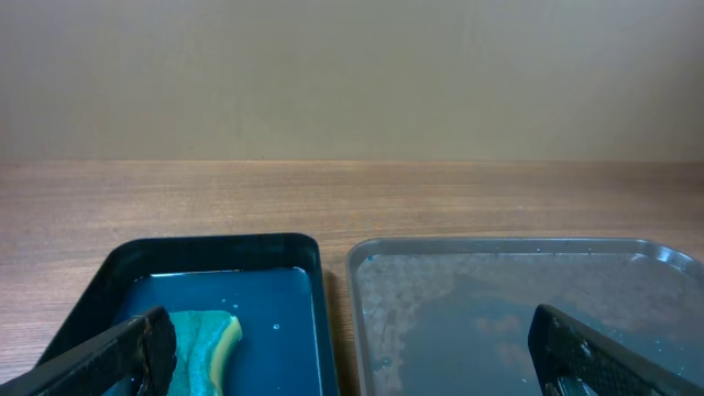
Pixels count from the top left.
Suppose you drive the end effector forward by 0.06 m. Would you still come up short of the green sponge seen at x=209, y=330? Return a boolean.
True
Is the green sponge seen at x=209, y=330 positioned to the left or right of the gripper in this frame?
Left
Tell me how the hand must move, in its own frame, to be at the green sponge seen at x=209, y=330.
Left by 0.104 m / down by 0.128 m / forward by 0.119 m
